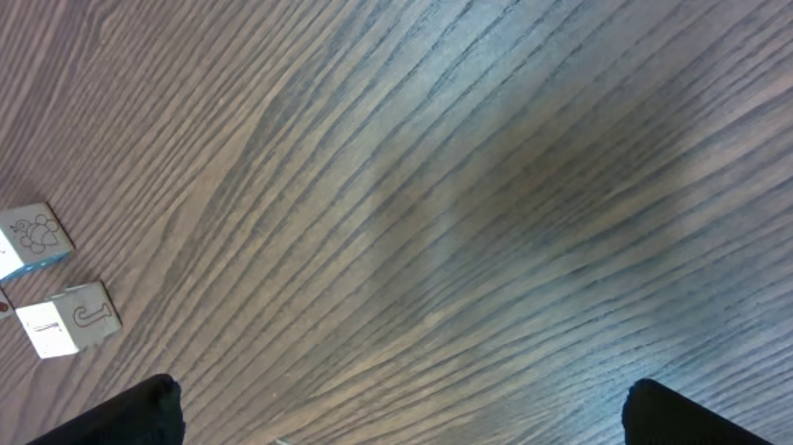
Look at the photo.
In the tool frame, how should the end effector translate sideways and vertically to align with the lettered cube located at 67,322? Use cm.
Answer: Left by 18.4 cm and down by 6.6 cm.
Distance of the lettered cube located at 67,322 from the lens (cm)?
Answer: 23.2 cm.
